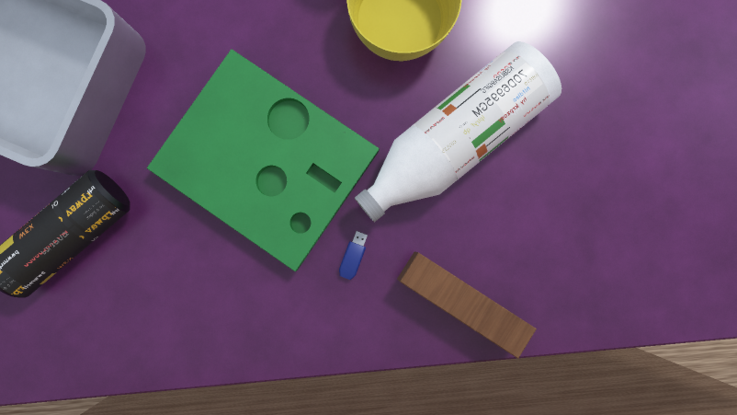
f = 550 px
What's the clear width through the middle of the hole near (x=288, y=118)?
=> 1.6 inches.
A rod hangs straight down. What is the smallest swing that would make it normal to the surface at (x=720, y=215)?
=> 0°.
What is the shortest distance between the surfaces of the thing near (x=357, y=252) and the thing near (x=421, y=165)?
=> 0.9 inches.
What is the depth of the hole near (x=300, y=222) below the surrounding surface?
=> 0.6 inches.
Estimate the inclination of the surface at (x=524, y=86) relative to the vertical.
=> 81°.
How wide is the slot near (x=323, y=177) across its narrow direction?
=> 0.5 inches.
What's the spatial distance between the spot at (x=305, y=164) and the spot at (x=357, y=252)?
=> 4.0 inches.
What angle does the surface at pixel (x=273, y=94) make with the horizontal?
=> 0°.
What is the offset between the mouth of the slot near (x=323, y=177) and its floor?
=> 0.5 inches.
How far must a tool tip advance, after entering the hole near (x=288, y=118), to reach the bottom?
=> 0.4 inches.
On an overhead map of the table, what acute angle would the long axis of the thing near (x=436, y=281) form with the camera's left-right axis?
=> 33°.
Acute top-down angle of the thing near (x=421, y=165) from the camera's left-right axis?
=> 39°.
